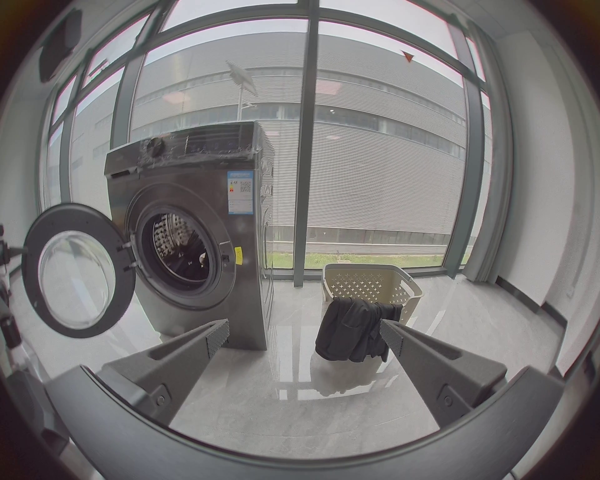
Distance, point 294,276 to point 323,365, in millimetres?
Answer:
596mm
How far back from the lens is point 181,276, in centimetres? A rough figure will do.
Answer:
58cm
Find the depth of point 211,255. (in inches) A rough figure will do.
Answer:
18in
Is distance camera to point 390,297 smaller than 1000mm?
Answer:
yes
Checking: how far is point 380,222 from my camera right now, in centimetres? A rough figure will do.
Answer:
112cm
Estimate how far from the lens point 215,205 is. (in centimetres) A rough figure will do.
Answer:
40cm
